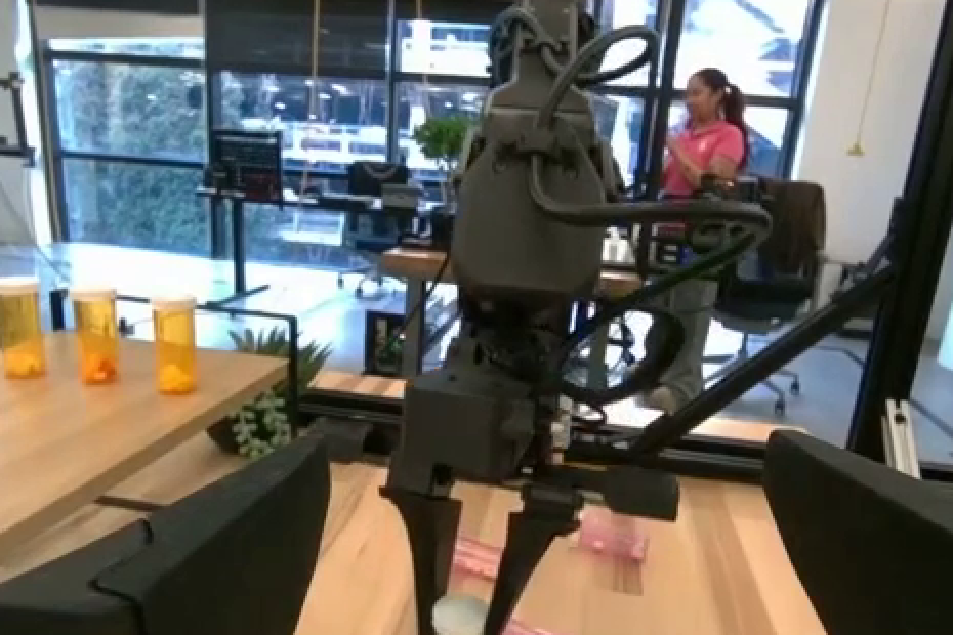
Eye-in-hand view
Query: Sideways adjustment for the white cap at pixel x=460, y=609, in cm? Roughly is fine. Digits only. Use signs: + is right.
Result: -2
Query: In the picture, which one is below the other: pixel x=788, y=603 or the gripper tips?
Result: pixel x=788, y=603
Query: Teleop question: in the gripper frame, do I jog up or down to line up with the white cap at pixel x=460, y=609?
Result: down
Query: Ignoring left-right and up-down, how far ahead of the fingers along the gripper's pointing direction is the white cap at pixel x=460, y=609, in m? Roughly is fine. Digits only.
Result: 0.16
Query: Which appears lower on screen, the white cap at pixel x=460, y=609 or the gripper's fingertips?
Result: the white cap at pixel x=460, y=609
